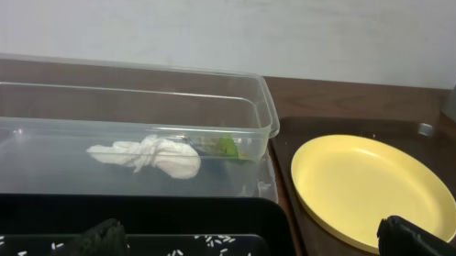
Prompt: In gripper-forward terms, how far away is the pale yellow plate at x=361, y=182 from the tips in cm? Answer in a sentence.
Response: The along-axis distance from the fingertips to the pale yellow plate works out to 22.9 cm.

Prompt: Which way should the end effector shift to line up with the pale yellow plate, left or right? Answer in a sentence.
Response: To reach the pale yellow plate, the hand has to go right.

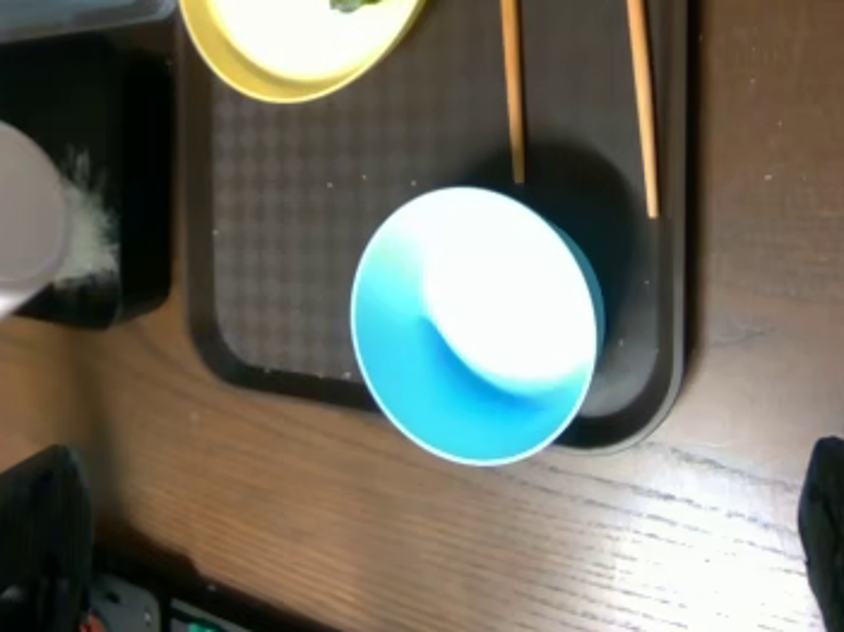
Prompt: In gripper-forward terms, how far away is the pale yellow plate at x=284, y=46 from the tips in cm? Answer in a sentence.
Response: The along-axis distance from the fingertips to the pale yellow plate works out to 37.0 cm.

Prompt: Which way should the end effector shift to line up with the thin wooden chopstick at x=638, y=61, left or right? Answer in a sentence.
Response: To reach the thin wooden chopstick at x=638, y=61, the hand has to go right.

